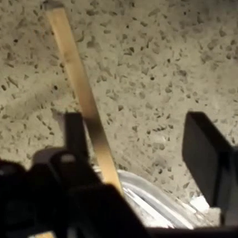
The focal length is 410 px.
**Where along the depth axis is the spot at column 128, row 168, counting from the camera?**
About 24.2 cm from the camera.

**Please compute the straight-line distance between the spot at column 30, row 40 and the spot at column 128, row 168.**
Approximately 9.3 cm.

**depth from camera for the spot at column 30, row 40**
22.6 cm or so.

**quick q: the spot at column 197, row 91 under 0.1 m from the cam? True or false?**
false

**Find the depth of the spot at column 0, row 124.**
Maybe 22.8 cm.

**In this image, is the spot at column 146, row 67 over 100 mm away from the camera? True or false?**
true

